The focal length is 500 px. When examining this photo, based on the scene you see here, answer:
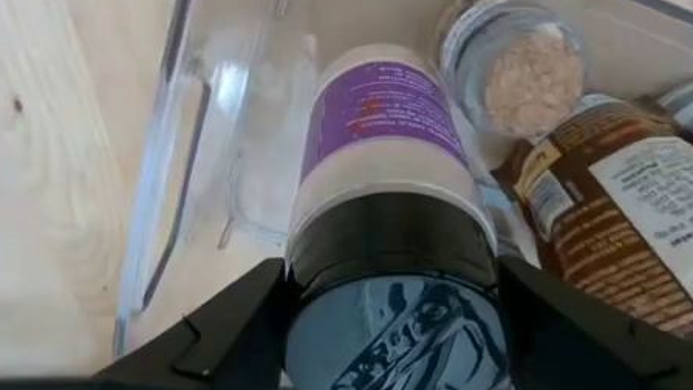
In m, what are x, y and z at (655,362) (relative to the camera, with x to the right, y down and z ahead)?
(0.038, 0.021, 0.061)

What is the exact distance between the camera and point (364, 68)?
0.145 meters

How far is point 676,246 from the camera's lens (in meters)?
0.127

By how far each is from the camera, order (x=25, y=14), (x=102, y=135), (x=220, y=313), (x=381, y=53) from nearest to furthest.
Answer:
(x=220, y=313) < (x=381, y=53) < (x=25, y=14) < (x=102, y=135)

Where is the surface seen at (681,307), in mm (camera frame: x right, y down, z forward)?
(80, 27, 119)

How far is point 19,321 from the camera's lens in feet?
0.893

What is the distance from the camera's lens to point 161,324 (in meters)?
0.275

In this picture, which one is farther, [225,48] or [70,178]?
[70,178]

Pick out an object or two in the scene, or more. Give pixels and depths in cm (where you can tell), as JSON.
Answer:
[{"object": "brown-labelled container", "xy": [679, 220], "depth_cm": 13.1}, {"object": "clear bin", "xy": [191, 112]}, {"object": "black lid", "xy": [396, 331], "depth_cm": 8.6}]

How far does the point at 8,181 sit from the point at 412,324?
21.7 cm

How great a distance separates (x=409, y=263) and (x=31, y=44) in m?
0.184

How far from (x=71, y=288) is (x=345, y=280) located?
0.759ft

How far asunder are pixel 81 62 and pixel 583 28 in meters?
0.196

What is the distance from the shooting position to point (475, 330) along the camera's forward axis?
0.281 feet

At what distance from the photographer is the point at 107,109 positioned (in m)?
0.205

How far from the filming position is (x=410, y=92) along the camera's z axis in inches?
5.21

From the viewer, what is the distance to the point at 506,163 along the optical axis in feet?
0.675

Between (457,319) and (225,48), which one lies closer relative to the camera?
(457,319)
